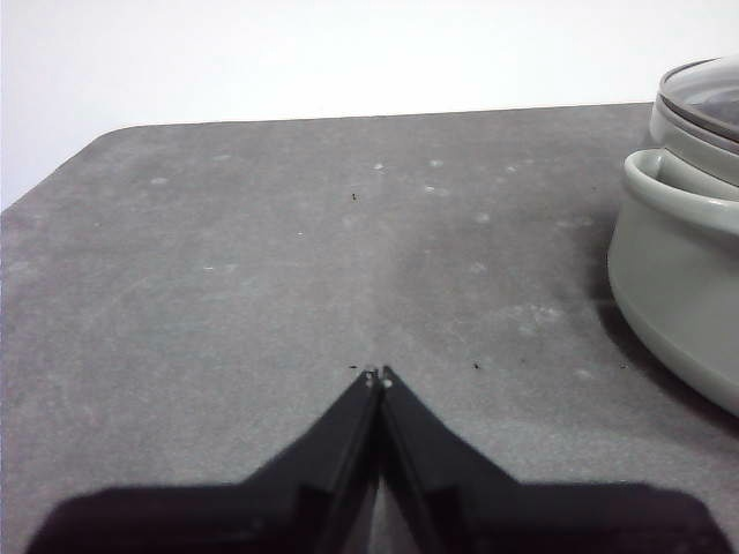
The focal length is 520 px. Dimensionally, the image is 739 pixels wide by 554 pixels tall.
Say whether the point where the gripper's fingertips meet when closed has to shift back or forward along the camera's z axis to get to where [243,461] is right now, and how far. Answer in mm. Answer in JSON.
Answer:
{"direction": "forward", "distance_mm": 123}

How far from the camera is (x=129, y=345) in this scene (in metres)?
0.333

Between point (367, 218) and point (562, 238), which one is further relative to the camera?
point (367, 218)

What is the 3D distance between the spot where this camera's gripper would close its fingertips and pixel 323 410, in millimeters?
158

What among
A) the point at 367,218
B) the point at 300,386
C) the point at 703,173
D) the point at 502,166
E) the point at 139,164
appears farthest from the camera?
the point at 139,164

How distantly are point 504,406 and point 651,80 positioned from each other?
66.3cm

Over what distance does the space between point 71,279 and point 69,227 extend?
3.92 inches

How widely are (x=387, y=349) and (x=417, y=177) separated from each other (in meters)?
0.278

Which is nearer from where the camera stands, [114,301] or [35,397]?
[35,397]

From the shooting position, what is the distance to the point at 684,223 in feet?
0.756

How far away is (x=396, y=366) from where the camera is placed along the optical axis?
308mm

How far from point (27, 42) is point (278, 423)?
684mm

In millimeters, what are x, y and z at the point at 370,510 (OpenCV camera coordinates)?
(-2, 54, 123)

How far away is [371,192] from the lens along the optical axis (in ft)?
1.711

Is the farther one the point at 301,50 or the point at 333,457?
the point at 301,50

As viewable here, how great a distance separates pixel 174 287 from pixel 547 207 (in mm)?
325

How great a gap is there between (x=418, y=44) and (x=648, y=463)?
0.617 metres

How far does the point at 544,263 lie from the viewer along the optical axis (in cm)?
39.7

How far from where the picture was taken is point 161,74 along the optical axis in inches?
27.88

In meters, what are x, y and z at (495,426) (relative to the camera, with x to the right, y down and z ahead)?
(0.060, 0.076, 0.268)

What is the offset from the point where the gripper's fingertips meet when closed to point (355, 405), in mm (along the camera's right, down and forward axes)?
(-5, -1, -27)

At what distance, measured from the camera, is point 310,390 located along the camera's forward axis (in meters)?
0.293

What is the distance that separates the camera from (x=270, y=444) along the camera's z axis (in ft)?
0.863

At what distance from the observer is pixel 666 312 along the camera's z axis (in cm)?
26.2

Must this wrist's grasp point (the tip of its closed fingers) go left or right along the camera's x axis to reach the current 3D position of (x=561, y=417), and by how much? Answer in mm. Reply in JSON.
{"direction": "right", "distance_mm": 95}

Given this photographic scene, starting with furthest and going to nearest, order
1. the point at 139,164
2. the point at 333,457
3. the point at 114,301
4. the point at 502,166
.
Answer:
1. the point at 139,164
2. the point at 502,166
3. the point at 114,301
4. the point at 333,457

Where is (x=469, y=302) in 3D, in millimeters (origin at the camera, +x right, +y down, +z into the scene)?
(63, 17, 359)
